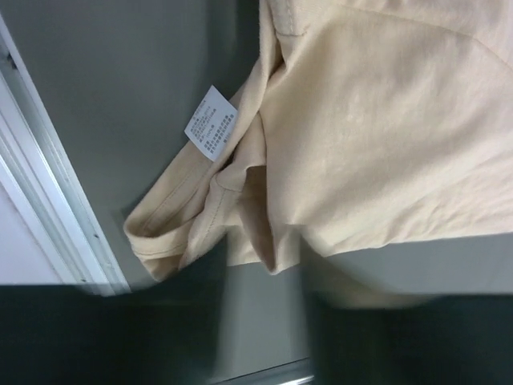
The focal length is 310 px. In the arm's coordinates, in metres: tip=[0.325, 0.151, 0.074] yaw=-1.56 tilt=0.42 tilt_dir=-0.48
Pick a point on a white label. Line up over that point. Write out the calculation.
White label: at (209, 128)
Where the gripper would land: (251, 199)
Error right in the picture ≈ -0.020 m
Error up in the picture ≈ 0.039 m
Picture right, in the arm's axes = (cos(yaw), sin(yaw)) = (cos(-1.56), sin(-1.56)) = (0.011, -1.000)
Picture up, in the arm's axes = (-sin(yaw), cos(yaw)) = (1.000, 0.011)
Move = error right × picture right + error up × picture up = -0.020 × (0.011, -1.000) + 0.039 × (1.000, 0.011) = (0.039, 0.020) m
Target = tip + move = (0.325, 0.151) + (0.039, 0.020) = (0.364, 0.171) m
Distance to move = √(0.039² + 0.020²) = 0.044 m
Lined up to begin with (within 0.02 m)? 0.044 ≥ 0.02, so no
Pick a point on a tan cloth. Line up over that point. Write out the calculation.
Tan cloth: at (371, 140)
Where the gripper would land: (251, 199)
Error right in the picture ≈ 0.075 m
Error up in the picture ≈ 0.024 m
Picture right, in the arm's axes = (cos(yaw), sin(yaw)) = (cos(-1.56), sin(-1.56)) = (0.011, -1.000)
Picture up, in the arm's axes = (-sin(yaw), cos(yaw)) = (1.000, 0.011)
Move = error right × picture right + error up × picture up = 0.075 × (0.011, -1.000) + 0.024 × (1.000, 0.011) = (0.025, -0.075) m
Target = tip + move = (0.325, 0.151) + (0.025, -0.075) = (0.350, 0.076) m
Distance to move = √(0.025² + (-0.075)²) = 0.079 m
Lined up to begin with (within 0.02 m)? 0.079 ≥ 0.02, so no
